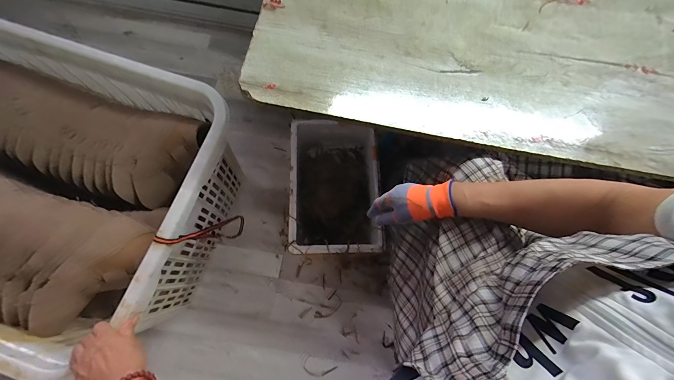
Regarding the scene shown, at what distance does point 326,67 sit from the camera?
0.494m

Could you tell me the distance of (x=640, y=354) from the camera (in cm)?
18.0

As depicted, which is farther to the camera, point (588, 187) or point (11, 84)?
point (11, 84)

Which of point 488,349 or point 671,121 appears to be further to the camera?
point 671,121

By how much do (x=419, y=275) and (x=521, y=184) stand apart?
0.243 meters

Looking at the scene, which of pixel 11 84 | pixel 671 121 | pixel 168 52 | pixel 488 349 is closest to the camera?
pixel 488 349

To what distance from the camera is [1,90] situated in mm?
699

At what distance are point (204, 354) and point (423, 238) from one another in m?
0.730

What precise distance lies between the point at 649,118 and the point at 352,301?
0.797 metres

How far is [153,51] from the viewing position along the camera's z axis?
3.751 feet

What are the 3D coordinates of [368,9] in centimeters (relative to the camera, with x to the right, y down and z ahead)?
(6.0, -34.7, 54.6)

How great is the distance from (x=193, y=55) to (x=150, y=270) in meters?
0.948

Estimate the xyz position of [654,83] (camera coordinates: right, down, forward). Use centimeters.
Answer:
(60.9, -20.5, 54.5)

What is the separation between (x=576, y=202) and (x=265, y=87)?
47.8 centimetres

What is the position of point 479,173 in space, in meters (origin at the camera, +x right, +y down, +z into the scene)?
(0.235, -0.028, 0.470)

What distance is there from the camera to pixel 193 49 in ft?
3.714

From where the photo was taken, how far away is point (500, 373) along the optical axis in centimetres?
20.2

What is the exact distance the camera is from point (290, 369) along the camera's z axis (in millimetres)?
822

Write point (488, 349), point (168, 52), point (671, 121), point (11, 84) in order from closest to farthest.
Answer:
point (488, 349) → point (671, 121) → point (11, 84) → point (168, 52)

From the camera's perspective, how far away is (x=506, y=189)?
0.411m

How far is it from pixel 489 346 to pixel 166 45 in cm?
141.5

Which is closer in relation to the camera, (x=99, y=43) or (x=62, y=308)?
(x=62, y=308)

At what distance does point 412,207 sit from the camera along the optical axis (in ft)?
1.507
